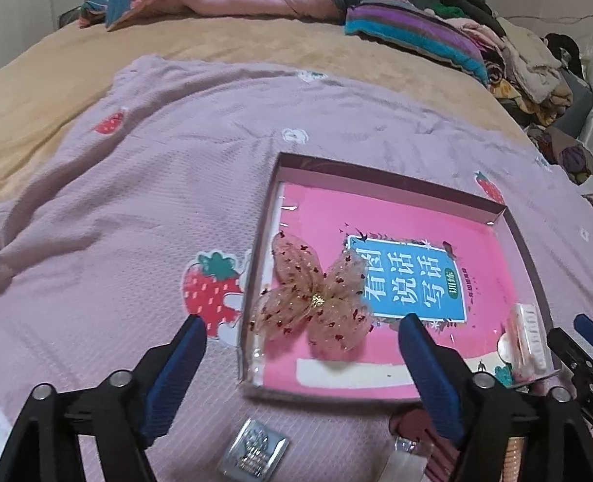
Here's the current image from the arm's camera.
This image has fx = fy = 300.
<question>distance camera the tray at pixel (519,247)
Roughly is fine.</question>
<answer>Looks like 29 centimetres.</answer>
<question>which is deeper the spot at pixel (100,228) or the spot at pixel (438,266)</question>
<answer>The spot at pixel (438,266) is further.</answer>
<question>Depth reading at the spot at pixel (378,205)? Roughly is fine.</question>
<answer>It's 32 centimetres away.</answer>
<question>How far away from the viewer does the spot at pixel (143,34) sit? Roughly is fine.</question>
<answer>Approximately 68 centimetres.</answer>
